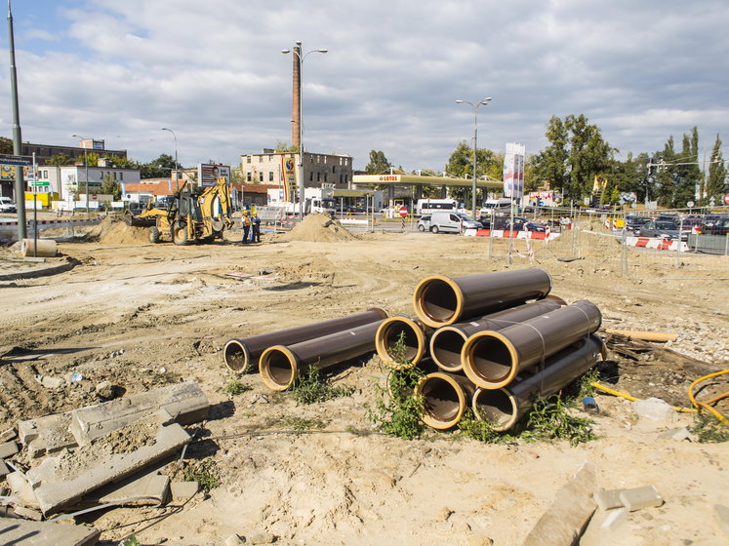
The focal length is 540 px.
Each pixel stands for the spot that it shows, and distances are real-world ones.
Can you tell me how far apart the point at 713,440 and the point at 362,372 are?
423 centimetres

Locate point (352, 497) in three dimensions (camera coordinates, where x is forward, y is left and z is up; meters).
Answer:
(4.82, 0.10, -2.00)

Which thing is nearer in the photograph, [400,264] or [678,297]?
[678,297]

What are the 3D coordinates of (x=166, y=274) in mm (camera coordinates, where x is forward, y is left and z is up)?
(16259, 5967, -46)

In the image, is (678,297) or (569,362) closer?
(569,362)

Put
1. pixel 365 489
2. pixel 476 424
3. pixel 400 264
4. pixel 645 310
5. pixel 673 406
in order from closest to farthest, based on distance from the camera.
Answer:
1. pixel 365 489
2. pixel 476 424
3. pixel 673 406
4. pixel 645 310
5. pixel 400 264

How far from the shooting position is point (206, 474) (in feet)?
16.9

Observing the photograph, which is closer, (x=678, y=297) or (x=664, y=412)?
(x=664, y=412)

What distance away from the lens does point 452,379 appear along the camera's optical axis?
19.1 feet

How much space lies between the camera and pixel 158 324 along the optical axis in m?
10.7

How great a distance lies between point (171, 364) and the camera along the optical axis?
8.21m

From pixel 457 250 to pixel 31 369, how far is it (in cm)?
2128

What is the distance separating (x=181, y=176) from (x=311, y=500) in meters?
77.6

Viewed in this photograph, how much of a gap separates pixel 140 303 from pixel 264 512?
8.89 m

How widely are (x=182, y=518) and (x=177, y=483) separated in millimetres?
453

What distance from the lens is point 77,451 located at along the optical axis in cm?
504

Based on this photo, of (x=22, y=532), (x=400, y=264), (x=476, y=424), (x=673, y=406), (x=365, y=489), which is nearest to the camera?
(x=22, y=532)

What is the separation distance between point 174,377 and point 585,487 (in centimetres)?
546

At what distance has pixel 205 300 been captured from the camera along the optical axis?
42.6ft

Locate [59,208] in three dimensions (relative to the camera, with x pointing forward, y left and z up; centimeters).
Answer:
(6958, 3950, 838)

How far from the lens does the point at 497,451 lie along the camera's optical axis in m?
5.59

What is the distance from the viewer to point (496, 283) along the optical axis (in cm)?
714

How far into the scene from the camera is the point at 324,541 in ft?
14.0
